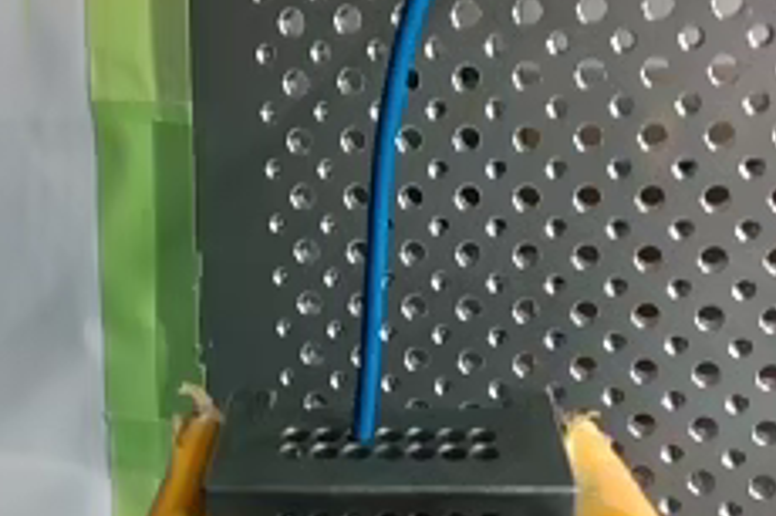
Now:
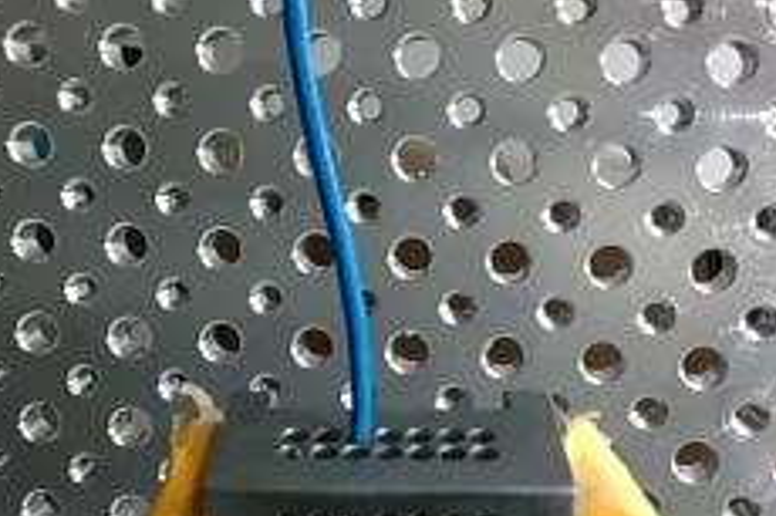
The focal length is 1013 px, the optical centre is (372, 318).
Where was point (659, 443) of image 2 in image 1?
out of view
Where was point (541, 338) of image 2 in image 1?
out of view
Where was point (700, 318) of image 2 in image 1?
out of view
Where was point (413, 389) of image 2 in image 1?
out of view
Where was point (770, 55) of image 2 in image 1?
out of view
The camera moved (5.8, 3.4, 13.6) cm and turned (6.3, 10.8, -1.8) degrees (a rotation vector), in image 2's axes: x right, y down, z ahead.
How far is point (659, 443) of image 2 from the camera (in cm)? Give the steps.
Same point in image 1: out of view, so can't triangulate
Depth by eye ≈ 21.1 cm
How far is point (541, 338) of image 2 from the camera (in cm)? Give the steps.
Same point in image 1: out of view, so can't triangulate
Depth by eye ≈ 21.0 cm
